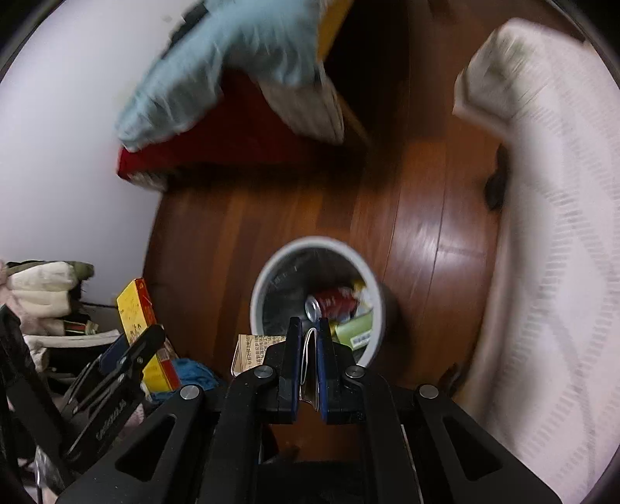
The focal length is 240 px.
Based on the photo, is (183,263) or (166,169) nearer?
(183,263)

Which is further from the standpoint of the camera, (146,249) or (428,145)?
(146,249)

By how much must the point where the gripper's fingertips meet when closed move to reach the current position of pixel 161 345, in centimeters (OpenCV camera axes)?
(-12.1, 3.0, 3.1)

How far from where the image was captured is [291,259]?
1.394 ft

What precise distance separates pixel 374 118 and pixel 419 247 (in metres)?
0.451

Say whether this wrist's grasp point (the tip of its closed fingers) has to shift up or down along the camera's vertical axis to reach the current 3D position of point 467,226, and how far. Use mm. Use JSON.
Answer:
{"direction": "up", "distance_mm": 124}

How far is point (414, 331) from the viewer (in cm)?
50.9

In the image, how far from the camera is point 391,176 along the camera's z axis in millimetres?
602

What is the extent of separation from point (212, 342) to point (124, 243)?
107.5 cm

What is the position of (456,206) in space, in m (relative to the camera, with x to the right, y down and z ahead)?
(0.360, -0.137, 0.492)

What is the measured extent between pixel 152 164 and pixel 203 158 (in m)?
0.499

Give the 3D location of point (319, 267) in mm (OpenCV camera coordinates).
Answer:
(20, 8, 457)

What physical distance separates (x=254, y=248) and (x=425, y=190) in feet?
1.976

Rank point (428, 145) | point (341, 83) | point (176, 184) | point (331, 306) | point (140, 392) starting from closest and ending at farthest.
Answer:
point (140, 392) → point (331, 306) → point (428, 145) → point (341, 83) → point (176, 184)

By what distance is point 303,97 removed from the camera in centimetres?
38.9

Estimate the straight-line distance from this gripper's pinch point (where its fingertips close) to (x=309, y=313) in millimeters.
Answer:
386

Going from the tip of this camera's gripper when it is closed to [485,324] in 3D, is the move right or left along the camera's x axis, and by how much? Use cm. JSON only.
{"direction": "right", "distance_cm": 34.1}

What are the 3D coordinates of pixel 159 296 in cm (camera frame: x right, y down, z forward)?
(-95.0, 21.4, 130.7)

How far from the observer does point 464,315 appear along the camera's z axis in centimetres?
44.9

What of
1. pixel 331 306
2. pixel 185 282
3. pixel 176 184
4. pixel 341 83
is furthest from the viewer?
pixel 176 184

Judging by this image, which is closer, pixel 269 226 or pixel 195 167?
pixel 269 226

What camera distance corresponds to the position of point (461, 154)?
0.492 m

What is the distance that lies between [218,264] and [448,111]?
1.029m

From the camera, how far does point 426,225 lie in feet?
1.748

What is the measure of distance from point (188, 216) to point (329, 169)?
0.902 metres

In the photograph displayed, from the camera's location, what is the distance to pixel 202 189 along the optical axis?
118.5 centimetres

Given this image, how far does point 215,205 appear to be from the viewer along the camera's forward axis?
1070 millimetres
